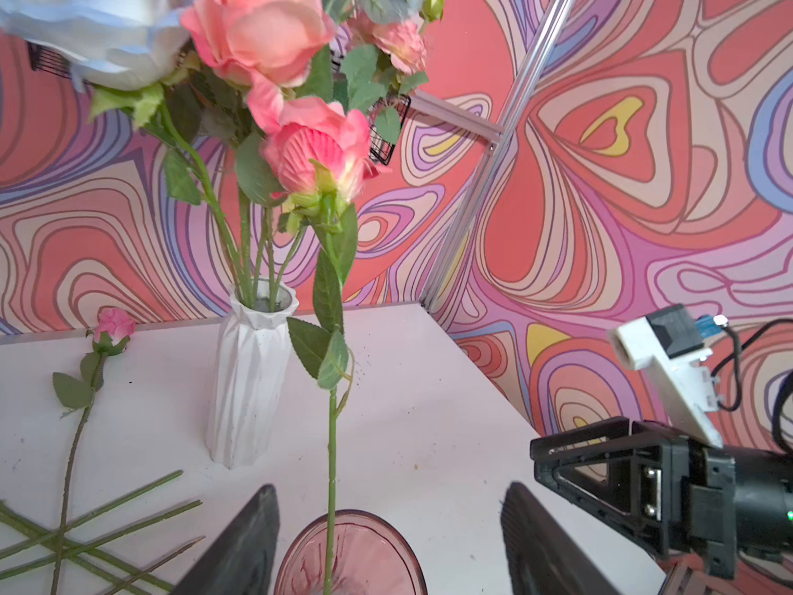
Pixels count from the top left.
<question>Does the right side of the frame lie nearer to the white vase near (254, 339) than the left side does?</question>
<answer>no</answer>
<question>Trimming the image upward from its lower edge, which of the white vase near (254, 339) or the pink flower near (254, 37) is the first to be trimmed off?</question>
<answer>the white vase</answer>
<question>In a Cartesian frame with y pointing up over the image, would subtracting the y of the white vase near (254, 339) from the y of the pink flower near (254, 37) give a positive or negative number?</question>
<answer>positive</answer>
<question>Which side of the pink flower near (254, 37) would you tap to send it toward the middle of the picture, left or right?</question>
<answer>left</answer>
